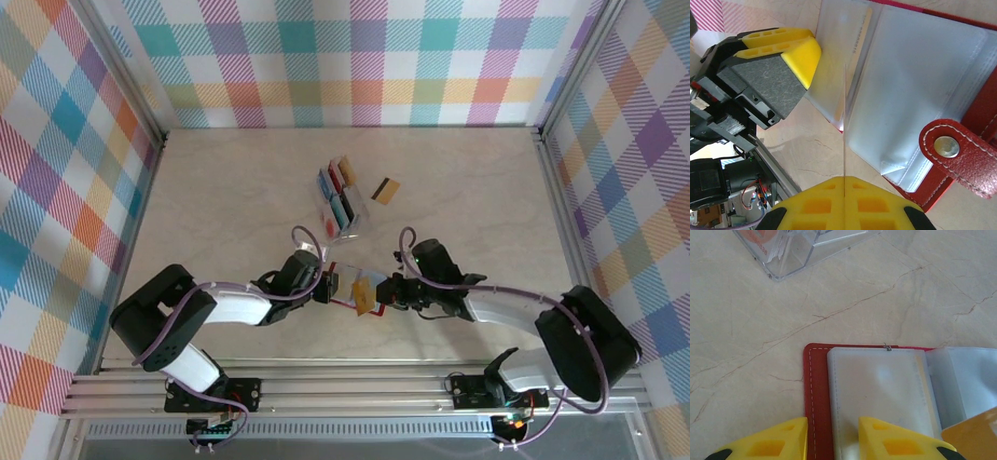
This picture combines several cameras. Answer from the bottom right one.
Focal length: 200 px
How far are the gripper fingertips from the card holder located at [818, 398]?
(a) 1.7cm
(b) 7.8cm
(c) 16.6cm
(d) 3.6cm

a

